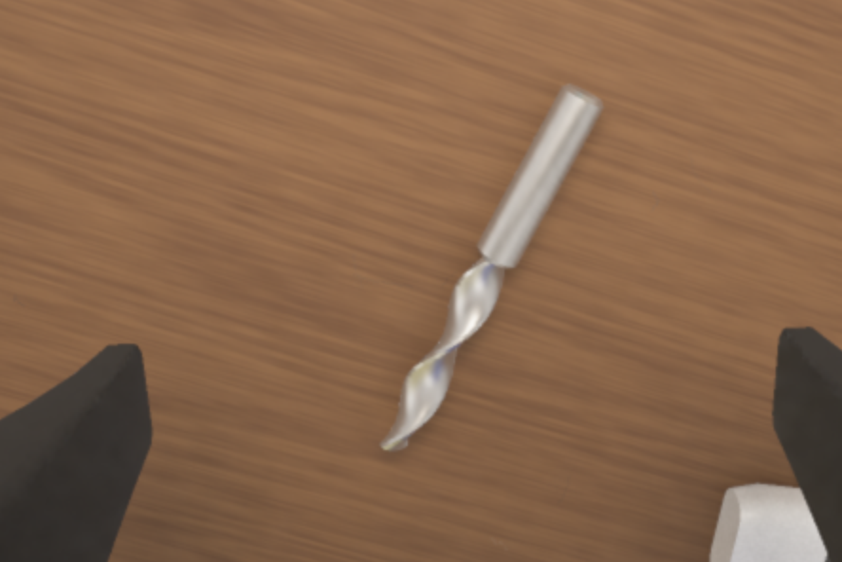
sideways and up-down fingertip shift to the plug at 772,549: 0.067 m right; 0.065 m down.
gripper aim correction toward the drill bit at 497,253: 0.008 m right; 0.000 m up.
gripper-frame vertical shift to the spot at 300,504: 0.061 m down.
